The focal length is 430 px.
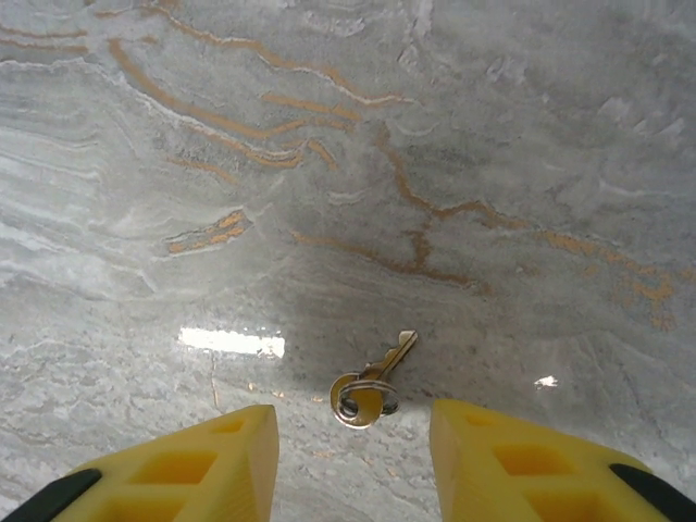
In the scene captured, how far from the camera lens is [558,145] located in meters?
0.088

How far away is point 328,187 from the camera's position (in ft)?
0.323

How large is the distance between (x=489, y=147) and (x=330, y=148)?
3.5 cm

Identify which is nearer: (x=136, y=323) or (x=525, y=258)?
(x=525, y=258)

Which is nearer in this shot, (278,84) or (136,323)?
(278,84)

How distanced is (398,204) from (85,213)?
0.083 meters

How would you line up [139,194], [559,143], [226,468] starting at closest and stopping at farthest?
1. [226,468]
2. [559,143]
3. [139,194]

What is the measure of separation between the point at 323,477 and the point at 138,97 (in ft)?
0.362

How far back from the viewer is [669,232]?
8.8cm

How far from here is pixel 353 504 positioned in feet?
0.388

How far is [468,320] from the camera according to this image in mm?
100

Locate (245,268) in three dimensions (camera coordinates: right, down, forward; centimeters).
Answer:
(-2.6, 0.2, 10.7)

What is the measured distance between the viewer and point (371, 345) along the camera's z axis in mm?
106

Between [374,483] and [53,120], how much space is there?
127mm

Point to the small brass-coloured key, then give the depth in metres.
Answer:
(372, 383), 0.107 metres

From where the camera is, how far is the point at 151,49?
9.8 centimetres

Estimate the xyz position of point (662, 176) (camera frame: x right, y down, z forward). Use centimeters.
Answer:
(6.4, -1.7, 8.5)

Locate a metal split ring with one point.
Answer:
(350, 401)

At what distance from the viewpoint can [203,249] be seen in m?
0.108
